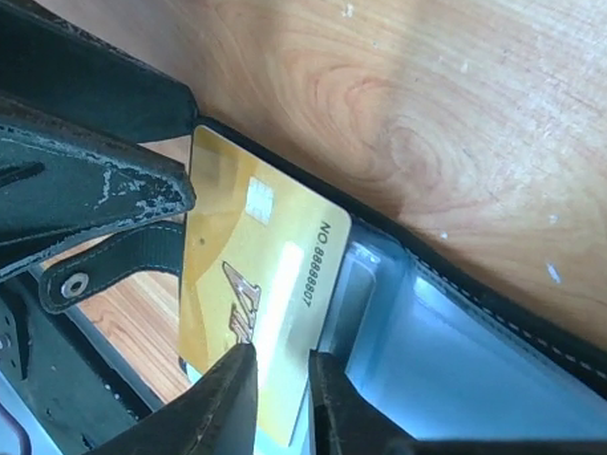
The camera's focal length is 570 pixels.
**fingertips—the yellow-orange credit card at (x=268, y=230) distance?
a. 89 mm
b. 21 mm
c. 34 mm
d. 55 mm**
c

